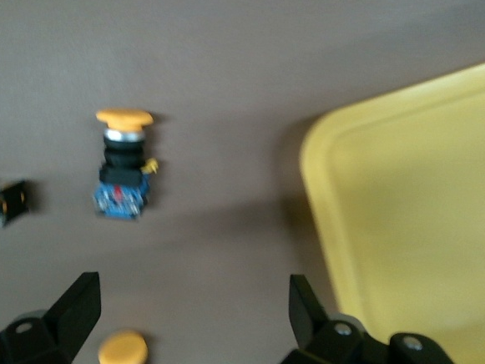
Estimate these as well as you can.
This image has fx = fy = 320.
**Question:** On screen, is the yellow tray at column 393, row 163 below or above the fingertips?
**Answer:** above

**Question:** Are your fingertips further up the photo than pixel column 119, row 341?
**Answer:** yes

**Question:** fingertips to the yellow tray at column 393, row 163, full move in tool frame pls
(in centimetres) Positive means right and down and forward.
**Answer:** [15, -5, 9]

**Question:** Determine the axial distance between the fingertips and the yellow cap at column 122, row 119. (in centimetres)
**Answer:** 8

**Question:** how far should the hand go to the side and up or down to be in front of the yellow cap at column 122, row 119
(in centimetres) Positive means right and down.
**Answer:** [-6, -8]

